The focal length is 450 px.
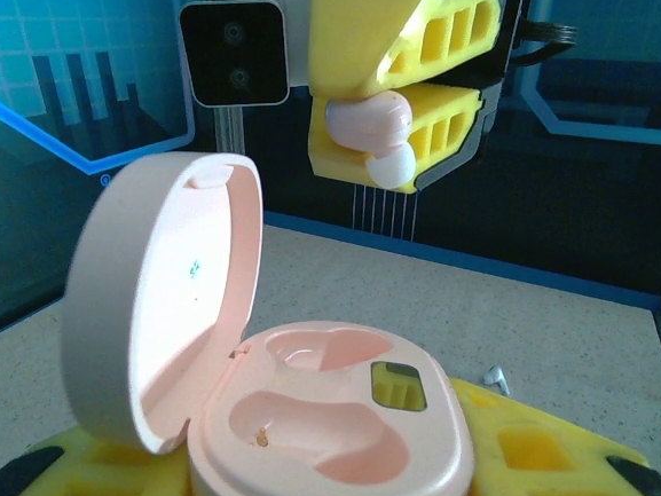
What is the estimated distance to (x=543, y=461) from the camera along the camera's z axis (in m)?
0.065

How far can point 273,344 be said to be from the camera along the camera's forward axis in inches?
3.50

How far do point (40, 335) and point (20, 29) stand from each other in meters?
0.355

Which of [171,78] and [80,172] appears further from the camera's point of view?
[171,78]

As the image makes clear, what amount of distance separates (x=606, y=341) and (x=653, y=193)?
0.708ft

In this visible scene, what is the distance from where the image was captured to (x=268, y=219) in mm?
862

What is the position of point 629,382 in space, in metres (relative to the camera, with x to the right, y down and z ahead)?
(0.311, 0.139, 0.463)

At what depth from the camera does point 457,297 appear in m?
0.602

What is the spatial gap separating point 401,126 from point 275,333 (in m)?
0.053

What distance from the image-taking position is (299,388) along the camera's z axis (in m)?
0.070

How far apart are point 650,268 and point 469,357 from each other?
1.078ft

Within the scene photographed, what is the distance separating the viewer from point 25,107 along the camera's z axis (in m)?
0.521

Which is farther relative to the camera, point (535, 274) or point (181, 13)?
point (535, 274)

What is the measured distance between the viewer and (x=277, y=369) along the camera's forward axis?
76mm

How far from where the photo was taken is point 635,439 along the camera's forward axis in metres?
0.400

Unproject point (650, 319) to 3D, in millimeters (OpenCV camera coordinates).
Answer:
(403, 89, 562)

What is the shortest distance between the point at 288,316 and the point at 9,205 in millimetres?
363

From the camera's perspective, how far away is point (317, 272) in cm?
65.7

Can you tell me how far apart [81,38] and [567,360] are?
0.706 metres

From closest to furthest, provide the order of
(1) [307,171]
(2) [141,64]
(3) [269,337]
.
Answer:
(3) [269,337] < (2) [141,64] < (1) [307,171]

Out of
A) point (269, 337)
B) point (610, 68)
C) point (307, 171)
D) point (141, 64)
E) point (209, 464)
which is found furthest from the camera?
point (307, 171)

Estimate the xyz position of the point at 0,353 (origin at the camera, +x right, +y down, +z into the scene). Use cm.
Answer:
(-36.8, 11.7, 48.9)

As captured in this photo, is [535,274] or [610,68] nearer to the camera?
[610,68]
